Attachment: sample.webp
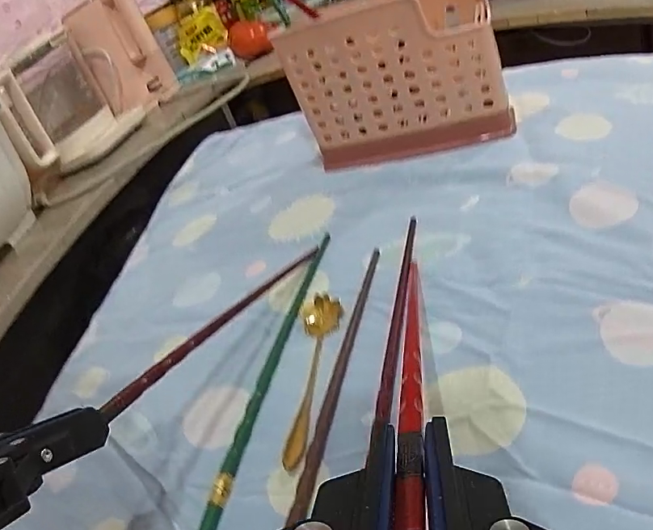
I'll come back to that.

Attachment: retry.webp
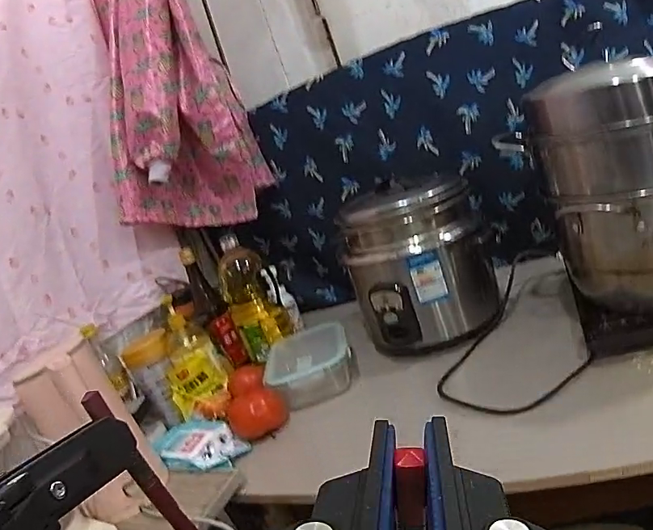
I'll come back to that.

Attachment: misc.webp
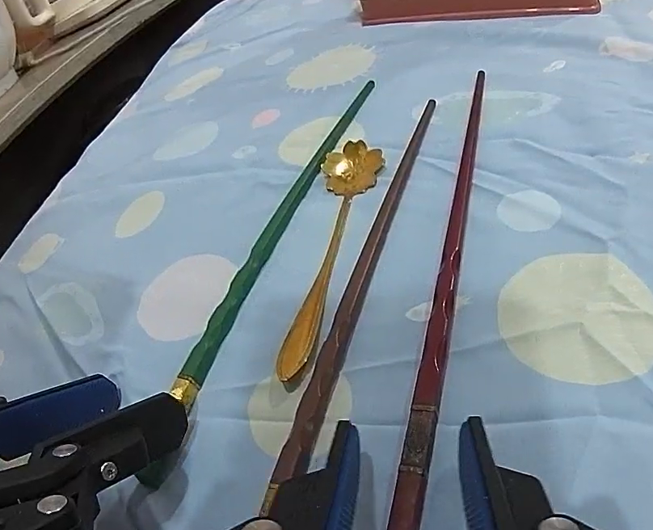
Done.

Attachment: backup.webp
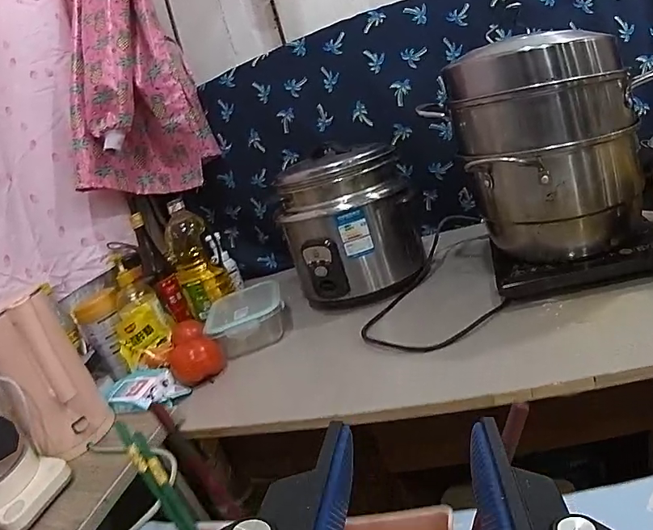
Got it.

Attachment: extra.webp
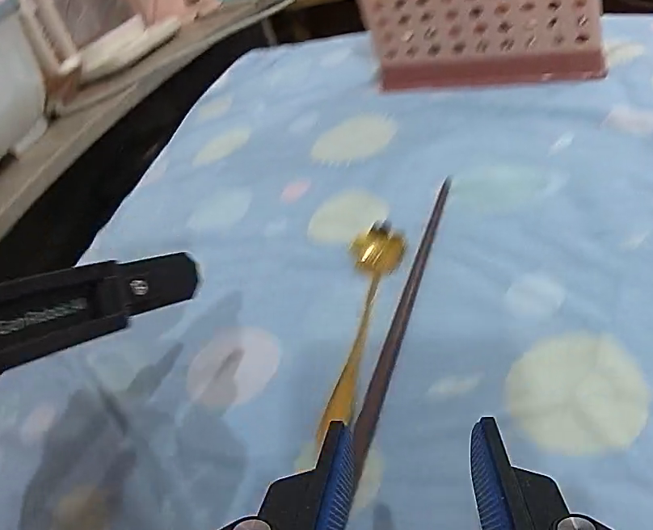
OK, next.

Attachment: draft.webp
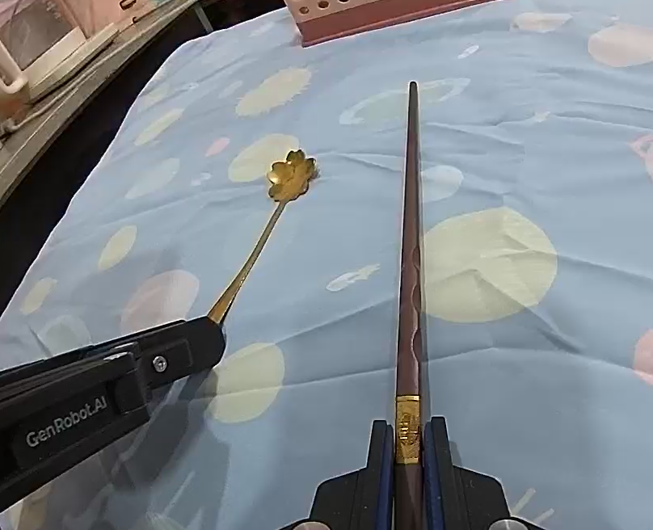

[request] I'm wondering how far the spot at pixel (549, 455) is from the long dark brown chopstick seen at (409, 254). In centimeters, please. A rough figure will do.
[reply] 8 cm.
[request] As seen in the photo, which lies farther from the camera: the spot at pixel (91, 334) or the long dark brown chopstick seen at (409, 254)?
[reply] The spot at pixel (91, 334).
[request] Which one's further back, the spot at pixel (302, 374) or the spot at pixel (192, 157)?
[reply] The spot at pixel (192, 157).
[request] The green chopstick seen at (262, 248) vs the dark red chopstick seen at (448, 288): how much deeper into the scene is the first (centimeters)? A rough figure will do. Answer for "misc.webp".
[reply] 4 cm.
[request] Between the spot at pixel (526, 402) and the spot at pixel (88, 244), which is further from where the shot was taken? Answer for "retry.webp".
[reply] The spot at pixel (88, 244).
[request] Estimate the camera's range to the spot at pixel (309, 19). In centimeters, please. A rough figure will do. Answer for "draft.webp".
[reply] 39 cm.
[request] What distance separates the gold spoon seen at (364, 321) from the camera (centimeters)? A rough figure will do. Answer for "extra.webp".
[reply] 22 cm.
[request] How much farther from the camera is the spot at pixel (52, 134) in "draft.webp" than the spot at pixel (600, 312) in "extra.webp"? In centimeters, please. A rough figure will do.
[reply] 30 cm.
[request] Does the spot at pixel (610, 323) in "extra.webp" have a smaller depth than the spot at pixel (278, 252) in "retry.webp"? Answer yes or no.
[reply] Yes.
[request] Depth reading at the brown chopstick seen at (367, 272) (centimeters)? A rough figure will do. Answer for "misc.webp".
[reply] 18 cm.
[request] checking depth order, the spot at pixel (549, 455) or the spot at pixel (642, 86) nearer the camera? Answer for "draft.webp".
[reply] The spot at pixel (549, 455).
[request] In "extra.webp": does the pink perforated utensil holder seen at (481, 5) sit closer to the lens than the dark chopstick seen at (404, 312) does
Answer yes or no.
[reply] No.
